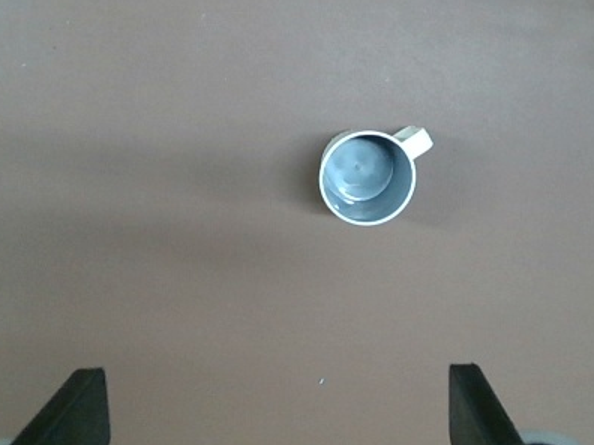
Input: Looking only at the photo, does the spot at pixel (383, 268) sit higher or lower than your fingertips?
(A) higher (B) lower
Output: A
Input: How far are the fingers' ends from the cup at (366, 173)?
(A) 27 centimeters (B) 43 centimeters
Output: B
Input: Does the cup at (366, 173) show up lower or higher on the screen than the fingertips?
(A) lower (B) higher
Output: B
